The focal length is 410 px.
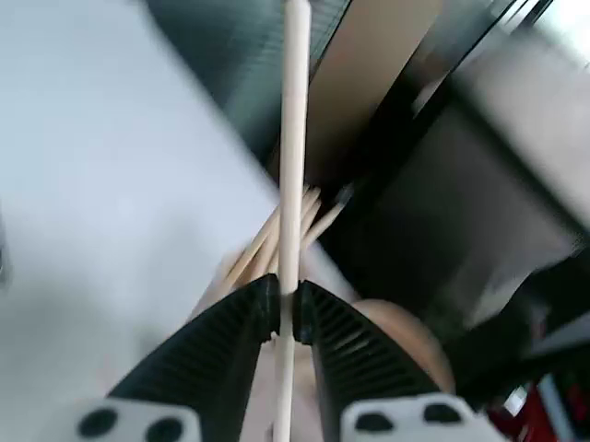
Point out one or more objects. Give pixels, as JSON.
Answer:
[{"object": "single wooden chopstick", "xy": [295, 138]}]

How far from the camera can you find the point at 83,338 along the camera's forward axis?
1.044 feet

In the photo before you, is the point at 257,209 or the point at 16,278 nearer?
the point at 16,278

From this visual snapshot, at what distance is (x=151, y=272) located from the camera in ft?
1.25

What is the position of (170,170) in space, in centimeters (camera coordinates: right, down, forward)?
(-15.0, -5.7, 46.6)

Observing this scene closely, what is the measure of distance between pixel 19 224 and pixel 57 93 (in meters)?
0.18

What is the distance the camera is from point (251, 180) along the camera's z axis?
534 mm

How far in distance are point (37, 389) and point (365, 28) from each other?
1.10 m

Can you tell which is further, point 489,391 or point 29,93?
point 489,391

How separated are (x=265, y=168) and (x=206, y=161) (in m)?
0.89

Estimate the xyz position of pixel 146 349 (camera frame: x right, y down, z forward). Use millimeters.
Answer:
(-128, 104, 338)

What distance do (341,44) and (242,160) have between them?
0.71 meters

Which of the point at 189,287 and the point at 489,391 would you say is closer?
the point at 189,287

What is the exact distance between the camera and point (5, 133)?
38.2 centimetres

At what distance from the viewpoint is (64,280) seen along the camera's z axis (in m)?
0.34

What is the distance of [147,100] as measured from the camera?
52.2 centimetres

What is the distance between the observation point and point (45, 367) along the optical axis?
0.29 m

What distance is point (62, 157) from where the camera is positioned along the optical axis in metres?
0.40
